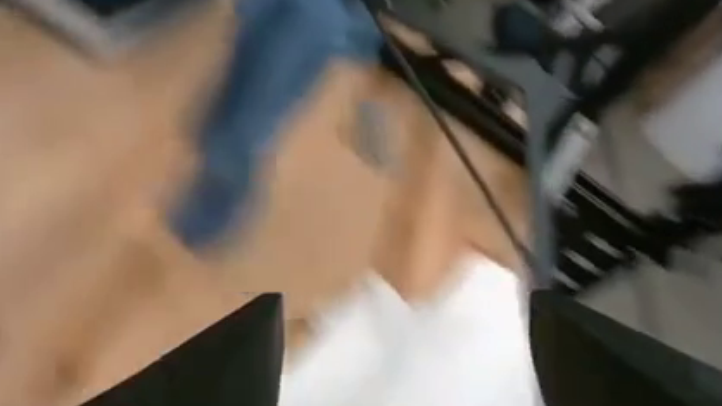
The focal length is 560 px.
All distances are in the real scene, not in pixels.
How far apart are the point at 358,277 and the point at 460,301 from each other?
0.387 ft

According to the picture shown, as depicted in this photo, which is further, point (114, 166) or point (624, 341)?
point (114, 166)

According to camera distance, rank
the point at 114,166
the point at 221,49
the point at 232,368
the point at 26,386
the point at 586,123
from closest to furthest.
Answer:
the point at 232,368
the point at 26,386
the point at 114,166
the point at 221,49
the point at 586,123

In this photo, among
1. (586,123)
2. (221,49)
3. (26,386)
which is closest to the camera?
(26,386)

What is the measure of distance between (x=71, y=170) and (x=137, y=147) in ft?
0.194

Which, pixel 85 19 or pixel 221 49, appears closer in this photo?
pixel 85 19

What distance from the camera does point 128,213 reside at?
0.390 m

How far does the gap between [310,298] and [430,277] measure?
6.02 inches

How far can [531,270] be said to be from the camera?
63.0 centimetres

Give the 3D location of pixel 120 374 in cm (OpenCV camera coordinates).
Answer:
(-13.9, 9.8, 31.7)

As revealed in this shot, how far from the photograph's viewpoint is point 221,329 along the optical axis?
0.282 feet

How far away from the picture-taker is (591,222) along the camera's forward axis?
0.847 meters

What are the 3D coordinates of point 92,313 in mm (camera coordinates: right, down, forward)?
(-160, 66, 330)

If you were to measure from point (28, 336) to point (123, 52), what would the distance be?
0.283 meters

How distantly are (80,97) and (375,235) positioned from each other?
0.911ft

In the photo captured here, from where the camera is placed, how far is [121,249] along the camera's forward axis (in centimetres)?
36.9

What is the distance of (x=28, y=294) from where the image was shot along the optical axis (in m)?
0.315

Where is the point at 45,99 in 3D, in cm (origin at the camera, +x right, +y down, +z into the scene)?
(-23.2, -7.6, 41.2)

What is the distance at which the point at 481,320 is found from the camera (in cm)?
54.0

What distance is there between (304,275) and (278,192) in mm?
87

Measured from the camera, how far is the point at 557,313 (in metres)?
0.094

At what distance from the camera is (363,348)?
16.81 inches

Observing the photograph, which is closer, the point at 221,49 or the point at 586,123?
the point at 221,49
